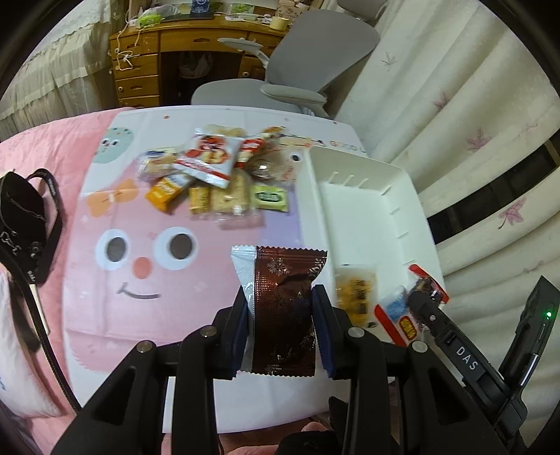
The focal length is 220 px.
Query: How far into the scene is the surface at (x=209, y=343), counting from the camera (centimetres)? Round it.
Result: 7 cm
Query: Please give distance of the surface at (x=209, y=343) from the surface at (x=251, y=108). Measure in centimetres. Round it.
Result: 54 cm
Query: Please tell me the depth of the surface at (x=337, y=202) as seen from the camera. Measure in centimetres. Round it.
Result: 41 cm
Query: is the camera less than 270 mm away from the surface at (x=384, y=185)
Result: no
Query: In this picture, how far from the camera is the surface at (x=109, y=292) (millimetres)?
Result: 239 mm
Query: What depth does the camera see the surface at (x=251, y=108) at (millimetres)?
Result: 471 mm
